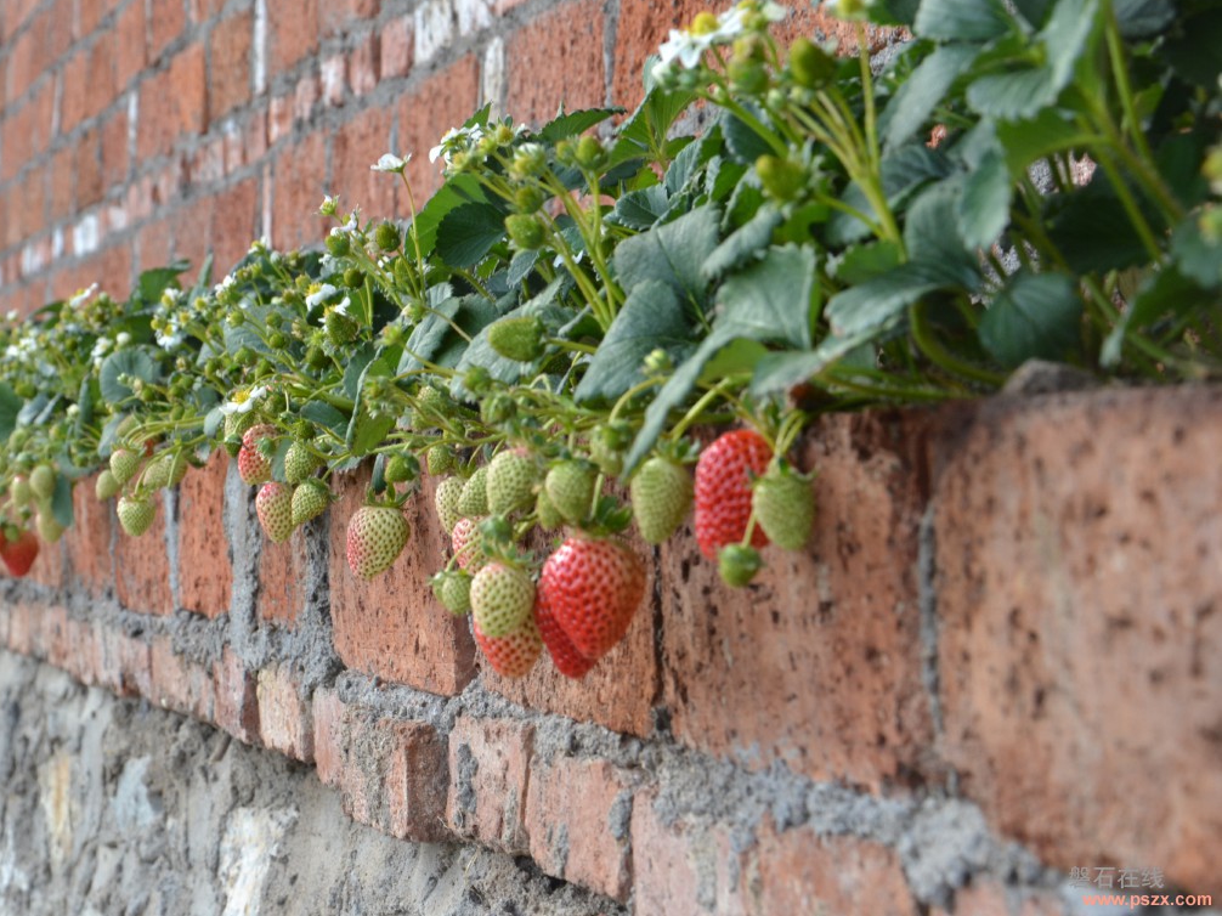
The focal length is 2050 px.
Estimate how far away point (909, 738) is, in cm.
62.8
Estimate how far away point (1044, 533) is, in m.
0.576
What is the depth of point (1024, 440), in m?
0.582
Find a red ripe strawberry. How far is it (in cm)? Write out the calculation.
Position in the image: (729, 490)
Endpoints: (712, 557), (742, 431)
Size in pixels = sqrt((742 - 712)**2 + (557 - 431)**2) = 130 px
Real size ~ 4.1 cm
Distance = focal length * real size / size in pixels = 2050 * 4.1 / 130 = 64.7 cm
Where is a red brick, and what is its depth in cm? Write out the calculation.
Position in the image: (816, 625)
Endpoints: (765, 762), (897, 412)
Size in pixels = sqrt((897 - 765)**2 + (762 - 412)**2) = 374 px
Real size ~ 11.9 cm
Distance = focal length * real size / size in pixels = 2050 * 11.9 / 374 = 65.2 cm
